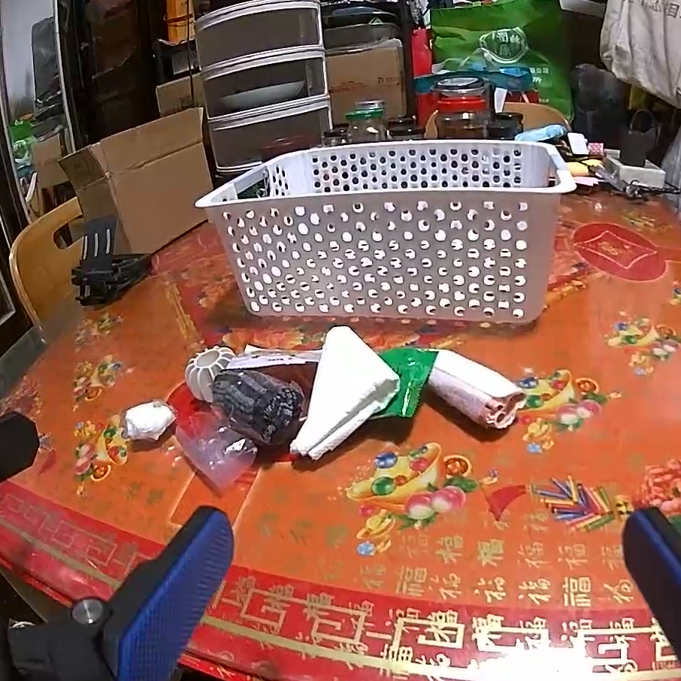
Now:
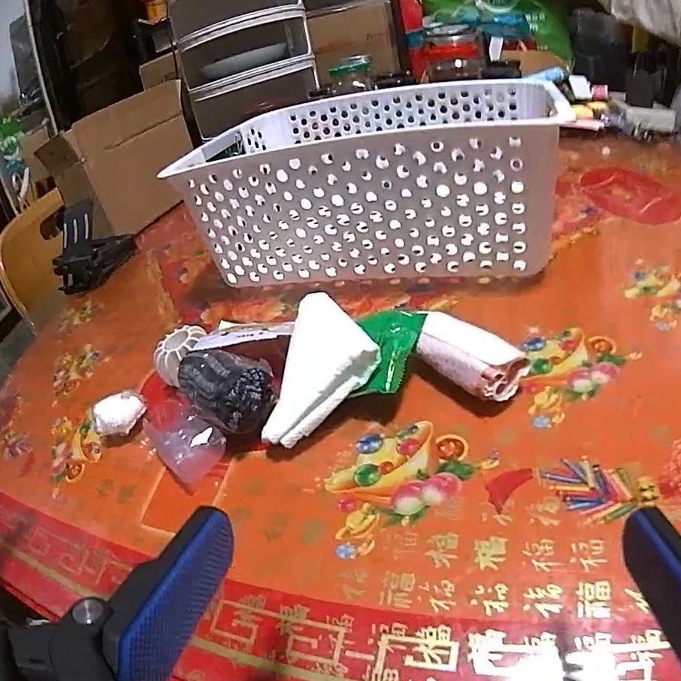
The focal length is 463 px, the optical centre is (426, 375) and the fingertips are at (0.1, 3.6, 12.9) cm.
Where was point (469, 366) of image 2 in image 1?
[475, 398]
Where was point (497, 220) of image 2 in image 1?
[501, 272]
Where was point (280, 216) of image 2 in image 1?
[309, 255]
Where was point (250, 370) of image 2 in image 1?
[284, 390]
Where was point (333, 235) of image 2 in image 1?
[355, 276]
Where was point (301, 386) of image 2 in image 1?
[327, 407]
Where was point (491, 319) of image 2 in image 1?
[492, 359]
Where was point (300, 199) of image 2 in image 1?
[329, 241]
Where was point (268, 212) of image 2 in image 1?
[298, 250]
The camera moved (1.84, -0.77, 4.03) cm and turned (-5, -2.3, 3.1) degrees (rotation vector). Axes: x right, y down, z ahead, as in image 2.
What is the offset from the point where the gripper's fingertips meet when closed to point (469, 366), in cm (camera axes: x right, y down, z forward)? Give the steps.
Same point in image 1: (475, 398)
Lens distortion: small
Corrected for the turn = (475, 398) rotated by (5, 2.3, -3.1) degrees = (494, 354)
Disparity in x = 494 − 469 = 25 px
Pixels from centre = 494 − 426 = 68 px
Depth = (focal length × move right − pixels from centre × move ahead) / disparity = (463 × 1.84 − 68 × 4.03) / 25 = (851.92 − 274.04) / 25 = 577.88 / 25 = 23.1 cm
Right of the camera = (x − centre x) × depth / focal length = (469 − 426) × 23.1 / 463 = 2.1 cm
Down from the camera = (y − centre y) × depth / focal length = (366 − 375) × 23.1 / 463 = -0.4 cm
Offset = (right, down, depth) − fingertips = (2.1, -0.4, 23.1) − (0.1, 3.6, 12.9) = (2.0, -4.0, 10.2) cm
Between the fingers? no
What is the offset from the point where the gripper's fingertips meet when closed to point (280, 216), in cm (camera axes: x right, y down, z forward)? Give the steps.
Same point in image 1: (309, 255)
Lens distortion: too large to triangulate
Depth by eye ≈ 29.8 cm
Right of the camera ≈ -10.2 cm
Down from the camera ≈ -11.1 cm
Offset = (right, down, depth) − fingertips = (-10.2, -11.1, 29.8) − (0.1, 3.6, 12.9) = (-10.3, -14.7, 16.9) cm
Between the fingers? no
